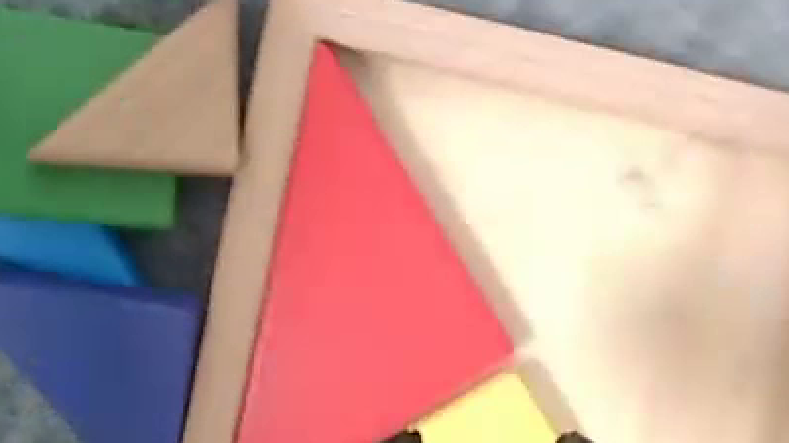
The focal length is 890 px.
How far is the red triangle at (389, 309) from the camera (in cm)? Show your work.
Real size: about 5.0 cm
Edges: (268, 286), (507, 333)
Apparent size = sqrt((507 - 268)^2 + (333 - 286)^2) = 244 px
Distance = focal length * real size / apparent size = 890 * 5.0 / 244 = 18.2 cm
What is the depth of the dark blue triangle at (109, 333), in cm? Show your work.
Real size: about 3.2 cm
Edges: (44, 394), (157, 290)
Apparent size = sqrt((157 - 44)^2 + (394 - 290)^2) = 154 px
Distance = focal length * real size / apparent size = 890 * 3.2 / 154 = 18.5 cm
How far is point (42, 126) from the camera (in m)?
0.17
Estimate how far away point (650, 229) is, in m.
0.18
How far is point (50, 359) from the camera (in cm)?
18.2
